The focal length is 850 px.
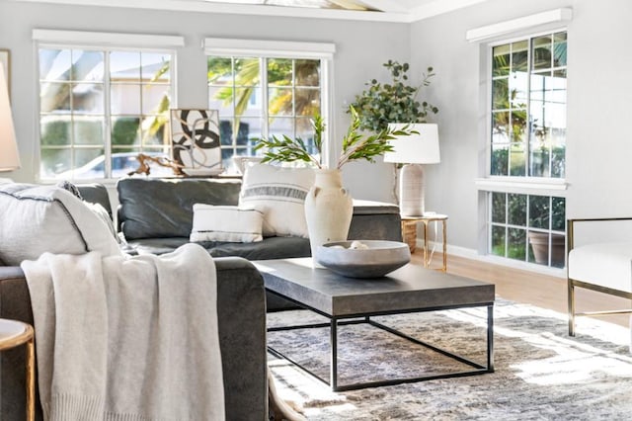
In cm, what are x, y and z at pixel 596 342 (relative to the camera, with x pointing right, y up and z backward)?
(147, -69, -447)

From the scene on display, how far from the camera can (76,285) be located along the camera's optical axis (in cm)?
247

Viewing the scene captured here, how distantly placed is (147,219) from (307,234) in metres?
1.06

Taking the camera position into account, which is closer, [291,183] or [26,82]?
[291,183]

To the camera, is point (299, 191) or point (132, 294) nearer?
point (132, 294)

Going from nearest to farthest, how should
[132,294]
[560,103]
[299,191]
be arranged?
[132,294]
[299,191]
[560,103]

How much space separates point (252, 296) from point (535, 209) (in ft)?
16.3

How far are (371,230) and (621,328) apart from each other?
168cm

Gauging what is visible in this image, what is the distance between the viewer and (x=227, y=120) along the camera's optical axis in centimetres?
852

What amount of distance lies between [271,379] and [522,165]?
493 centimetres

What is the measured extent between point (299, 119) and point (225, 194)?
3.05 metres

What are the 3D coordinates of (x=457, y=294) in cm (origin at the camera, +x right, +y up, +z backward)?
(61, -36, -367)

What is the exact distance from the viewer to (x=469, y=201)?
26.3 ft

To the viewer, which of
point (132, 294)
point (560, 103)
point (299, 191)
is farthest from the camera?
point (560, 103)

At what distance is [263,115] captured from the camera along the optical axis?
862 centimetres

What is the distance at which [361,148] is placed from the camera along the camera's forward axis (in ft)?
14.0

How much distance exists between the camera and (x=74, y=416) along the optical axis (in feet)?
8.00

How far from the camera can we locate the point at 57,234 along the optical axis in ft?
8.69

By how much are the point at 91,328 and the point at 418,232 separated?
673 centimetres

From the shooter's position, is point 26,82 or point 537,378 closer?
point 537,378

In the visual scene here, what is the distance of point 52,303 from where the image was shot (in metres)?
2.47

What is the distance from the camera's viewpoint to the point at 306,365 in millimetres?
4047

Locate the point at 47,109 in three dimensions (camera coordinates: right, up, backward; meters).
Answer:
(-2.47, 0.93, -7.85)
